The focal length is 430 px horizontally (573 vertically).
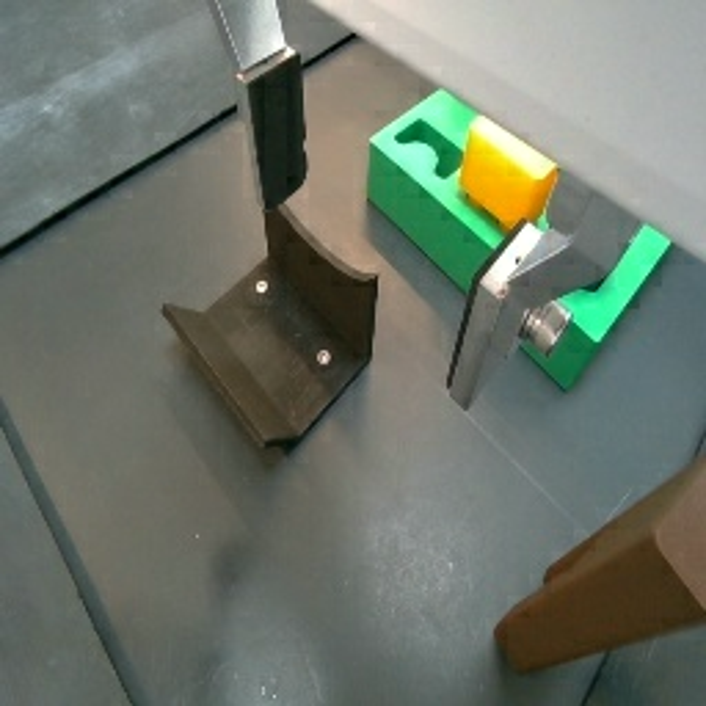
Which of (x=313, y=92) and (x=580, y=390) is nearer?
(x=580, y=390)

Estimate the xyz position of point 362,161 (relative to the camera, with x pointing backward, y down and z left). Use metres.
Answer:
(-0.456, -0.153, -0.019)

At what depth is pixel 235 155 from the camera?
45.6 cm

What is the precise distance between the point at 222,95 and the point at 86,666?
0.425 meters

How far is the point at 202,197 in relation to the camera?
0.427 meters

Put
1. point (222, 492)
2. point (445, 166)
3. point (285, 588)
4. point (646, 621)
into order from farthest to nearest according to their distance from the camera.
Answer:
point (445, 166) > point (222, 492) > point (285, 588) > point (646, 621)

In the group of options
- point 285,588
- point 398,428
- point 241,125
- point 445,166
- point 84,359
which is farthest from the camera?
point 241,125

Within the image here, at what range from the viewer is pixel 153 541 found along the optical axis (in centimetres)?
27.9

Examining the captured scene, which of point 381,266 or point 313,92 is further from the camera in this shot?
point 313,92

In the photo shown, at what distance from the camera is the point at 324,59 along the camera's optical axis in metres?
0.546

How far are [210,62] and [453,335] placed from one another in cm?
35.1

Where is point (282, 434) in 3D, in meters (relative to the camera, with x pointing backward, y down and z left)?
(-0.292, 0.041, 0.042)

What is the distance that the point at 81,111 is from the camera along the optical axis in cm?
41.3

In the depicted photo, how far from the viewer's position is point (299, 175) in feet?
0.529

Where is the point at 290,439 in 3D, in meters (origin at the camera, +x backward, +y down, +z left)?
(-0.301, 0.046, 0.038)

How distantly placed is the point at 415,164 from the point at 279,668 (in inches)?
12.08

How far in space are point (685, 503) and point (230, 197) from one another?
1.303 ft

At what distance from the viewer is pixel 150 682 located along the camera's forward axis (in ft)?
0.804

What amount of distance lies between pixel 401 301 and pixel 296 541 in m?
0.175

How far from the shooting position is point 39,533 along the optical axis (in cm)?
26.5

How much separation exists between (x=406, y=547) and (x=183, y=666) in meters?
0.145

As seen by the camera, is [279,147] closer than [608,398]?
Yes

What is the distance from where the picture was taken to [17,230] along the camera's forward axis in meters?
0.391
